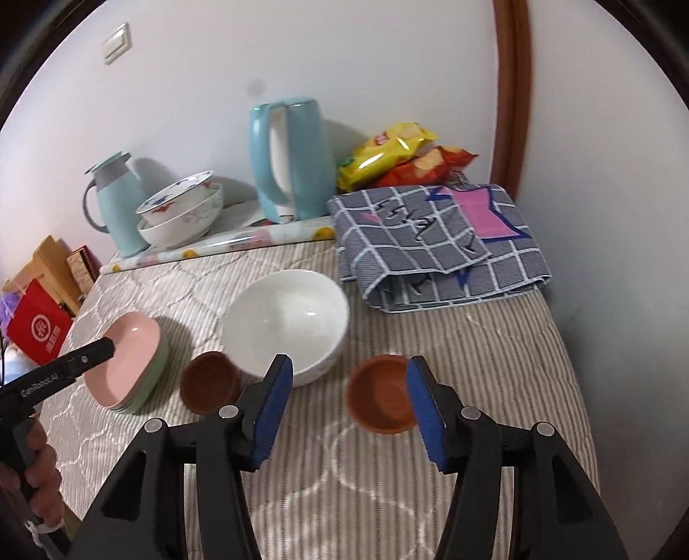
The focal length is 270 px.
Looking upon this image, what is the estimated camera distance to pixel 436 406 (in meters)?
0.08

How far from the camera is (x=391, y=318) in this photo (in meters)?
0.29

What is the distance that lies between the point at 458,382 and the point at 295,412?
15.9cm

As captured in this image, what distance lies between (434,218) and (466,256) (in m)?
0.07

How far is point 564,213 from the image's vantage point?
0.33 metres

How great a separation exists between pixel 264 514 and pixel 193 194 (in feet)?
1.56

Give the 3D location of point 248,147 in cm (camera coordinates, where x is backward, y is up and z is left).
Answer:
(-46.0, 30.2, 21.0)

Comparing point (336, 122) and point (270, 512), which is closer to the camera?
point (270, 512)

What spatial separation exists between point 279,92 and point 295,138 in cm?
17.0

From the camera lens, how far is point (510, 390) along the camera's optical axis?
21.8cm

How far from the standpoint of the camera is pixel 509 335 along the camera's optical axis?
0.852 ft

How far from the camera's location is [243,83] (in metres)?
0.36

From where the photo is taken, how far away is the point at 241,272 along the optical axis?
37.5 cm

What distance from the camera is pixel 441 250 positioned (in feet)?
1.01

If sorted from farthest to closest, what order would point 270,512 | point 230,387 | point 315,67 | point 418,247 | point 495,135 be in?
1. point 495,135
2. point 315,67
3. point 418,247
4. point 230,387
5. point 270,512

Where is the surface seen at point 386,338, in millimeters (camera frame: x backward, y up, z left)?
(-276, -48, -39)

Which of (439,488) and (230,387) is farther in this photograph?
(230,387)
